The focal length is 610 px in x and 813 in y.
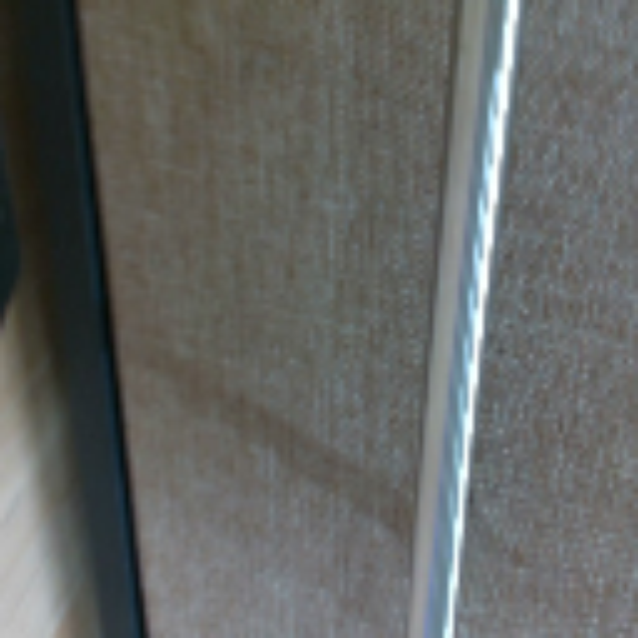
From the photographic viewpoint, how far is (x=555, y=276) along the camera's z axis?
0.140 meters

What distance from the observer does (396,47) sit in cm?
13.8

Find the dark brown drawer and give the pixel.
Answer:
(276, 301)
